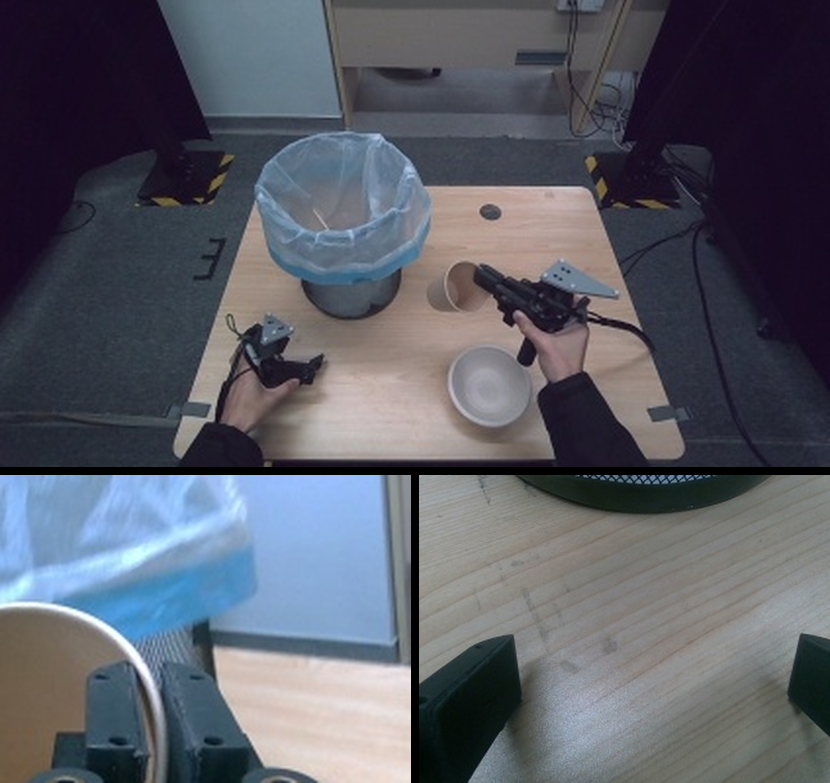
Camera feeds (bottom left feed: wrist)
depth of the spot at pixel (320, 570): 167.7 cm
extra camera distance the spot at pixel (283, 589) compared to the spot at pixel (146, 584): 156.3 cm
depth excess of the spot at pixel (358, 657) over the spot at pixel (149, 490): 150.4 cm
greater camera distance (the spot at pixel (383, 732), the pale blue bag at (17, 532)): the spot at pixel (383, 732)
real distance the spot at pixel (149, 490) to the pale blue bag at (17, 532): 5.9 cm
the spot at pixel (214, 595) camera range: 23.4 cm
estimated 3D distance, the spot at pixel (320, 570) to the spot at pixel (383, 732): 128.6 cm
